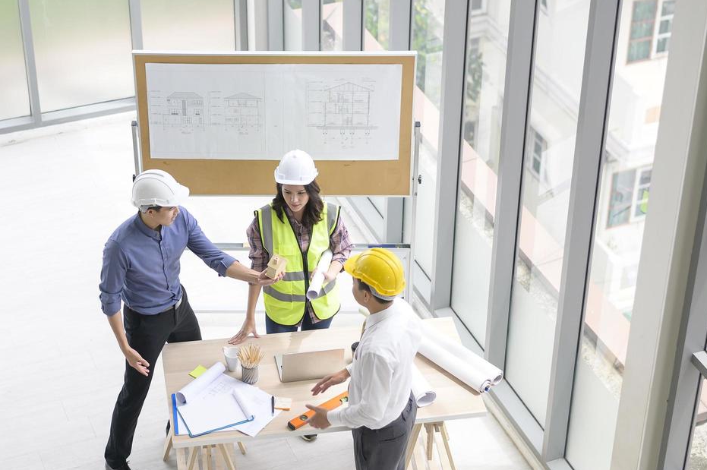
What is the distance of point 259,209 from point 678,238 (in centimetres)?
196

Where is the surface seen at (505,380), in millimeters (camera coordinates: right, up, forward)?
(856, -824, 6079)

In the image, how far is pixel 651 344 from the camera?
4.28m

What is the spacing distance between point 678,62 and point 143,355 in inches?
109

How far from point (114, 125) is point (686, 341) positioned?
20.6ft

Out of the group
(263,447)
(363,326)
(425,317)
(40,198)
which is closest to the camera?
(363,326)

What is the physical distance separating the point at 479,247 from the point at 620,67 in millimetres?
1780

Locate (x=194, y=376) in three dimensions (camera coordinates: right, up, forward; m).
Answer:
(-0.72, -0.64, 4.79)

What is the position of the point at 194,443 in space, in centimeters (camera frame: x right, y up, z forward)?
(-67, -88, 446)

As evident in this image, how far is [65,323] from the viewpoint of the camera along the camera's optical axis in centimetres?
670

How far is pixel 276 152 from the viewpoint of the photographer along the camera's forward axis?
5933 mm

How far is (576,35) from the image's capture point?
4.88 m

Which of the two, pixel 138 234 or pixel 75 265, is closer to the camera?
pixel 138 234

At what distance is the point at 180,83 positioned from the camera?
582 cm

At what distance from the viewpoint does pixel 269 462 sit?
18.3 feet

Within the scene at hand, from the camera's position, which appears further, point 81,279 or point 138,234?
point 81,279

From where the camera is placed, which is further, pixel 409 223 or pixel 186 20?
pixel 186 20

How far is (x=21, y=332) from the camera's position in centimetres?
662

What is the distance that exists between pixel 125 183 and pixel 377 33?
2.48 m

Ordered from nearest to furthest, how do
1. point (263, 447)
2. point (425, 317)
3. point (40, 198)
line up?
point (263, 447) < point (425, 317) < point (40, 198)

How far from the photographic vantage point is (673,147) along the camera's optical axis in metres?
3.97

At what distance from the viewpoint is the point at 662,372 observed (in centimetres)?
428

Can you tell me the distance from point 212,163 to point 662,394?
280 centimetres
